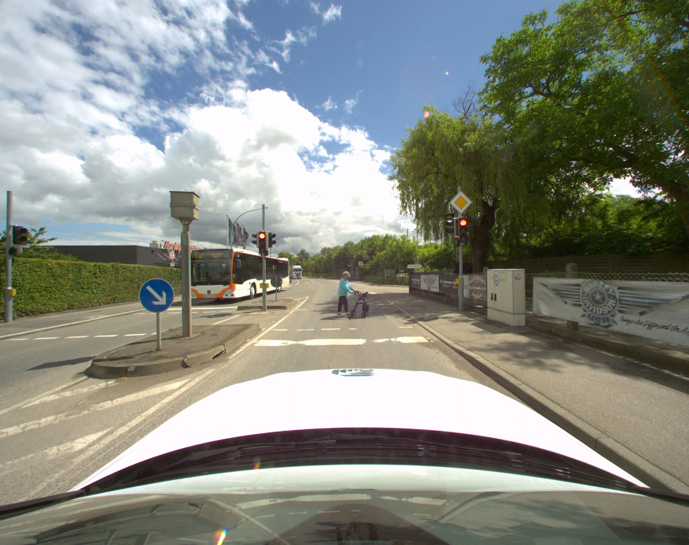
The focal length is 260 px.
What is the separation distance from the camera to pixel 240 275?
14.9 metres

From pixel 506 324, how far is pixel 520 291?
0.85 metres

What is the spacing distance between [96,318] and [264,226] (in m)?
6.78

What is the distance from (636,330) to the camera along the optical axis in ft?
12.6

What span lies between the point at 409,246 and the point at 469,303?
24.9 m

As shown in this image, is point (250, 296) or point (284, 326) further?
point (250, 296)

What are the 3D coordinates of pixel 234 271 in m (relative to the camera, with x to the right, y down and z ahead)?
(-6.56, 0.03, 14.71)

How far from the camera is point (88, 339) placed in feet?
21.1

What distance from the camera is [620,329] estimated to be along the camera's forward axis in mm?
4060

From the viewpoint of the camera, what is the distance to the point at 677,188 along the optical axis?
10481 millimetres

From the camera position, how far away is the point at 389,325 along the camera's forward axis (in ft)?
23.9

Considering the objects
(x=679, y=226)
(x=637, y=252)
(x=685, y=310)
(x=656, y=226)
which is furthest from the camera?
(x=656, y=226)

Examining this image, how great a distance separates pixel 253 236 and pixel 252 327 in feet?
16.5

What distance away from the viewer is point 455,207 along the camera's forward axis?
890cm

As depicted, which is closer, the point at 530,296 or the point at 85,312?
the point at 530,296

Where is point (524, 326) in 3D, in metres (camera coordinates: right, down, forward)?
(4.09, 1.28, 6.02)

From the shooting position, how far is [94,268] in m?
11.6

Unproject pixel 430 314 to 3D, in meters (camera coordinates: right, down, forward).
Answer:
(2.63, 1.40, 8.35)

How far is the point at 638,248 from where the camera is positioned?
11.8 meters

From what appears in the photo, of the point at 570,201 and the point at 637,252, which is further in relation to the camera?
the point at 570,201

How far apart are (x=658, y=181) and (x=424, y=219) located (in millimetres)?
9943

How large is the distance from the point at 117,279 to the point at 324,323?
12039mm

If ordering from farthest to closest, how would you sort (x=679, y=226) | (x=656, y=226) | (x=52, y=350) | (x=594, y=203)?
1. (x=594, y=203)
2. (x=656, y=226)
3. (x=679, y=226)
4. (x=52, y=350)
